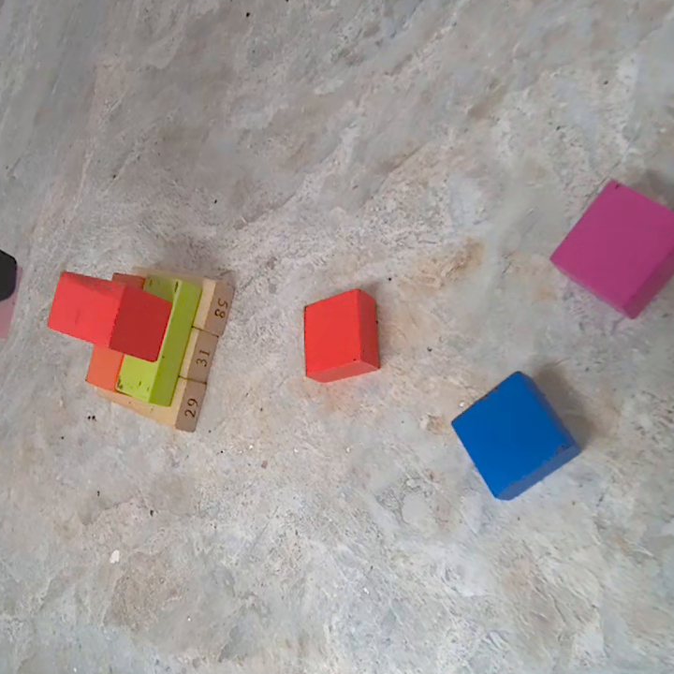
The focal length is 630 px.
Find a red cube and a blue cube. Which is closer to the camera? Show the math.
Red cube: pixel (341, 318), depth ≈ 26.4 cm
Blue cube: pixel (516, 435), depth ≈ 21.0 cm
Comparison: 21.0 < 26.4
Closer: blue cube
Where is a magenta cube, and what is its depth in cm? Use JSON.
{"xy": [628, 244], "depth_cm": 19.8}
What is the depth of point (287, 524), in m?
0.281
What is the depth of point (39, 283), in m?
0.462
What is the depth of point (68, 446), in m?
0.402
